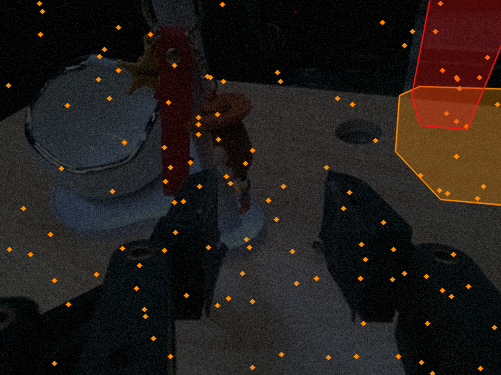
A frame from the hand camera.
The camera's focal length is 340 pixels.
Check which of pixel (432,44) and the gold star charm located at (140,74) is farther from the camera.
Pixel (432,44)
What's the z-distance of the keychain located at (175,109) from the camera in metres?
0.183 m
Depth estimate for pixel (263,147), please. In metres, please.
0.381 m
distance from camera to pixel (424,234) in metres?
0.263 m
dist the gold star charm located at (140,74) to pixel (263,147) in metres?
0.216 m
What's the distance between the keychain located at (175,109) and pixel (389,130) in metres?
0.266 m
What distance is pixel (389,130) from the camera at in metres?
0.369 m
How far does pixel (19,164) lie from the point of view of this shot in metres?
0.435 m
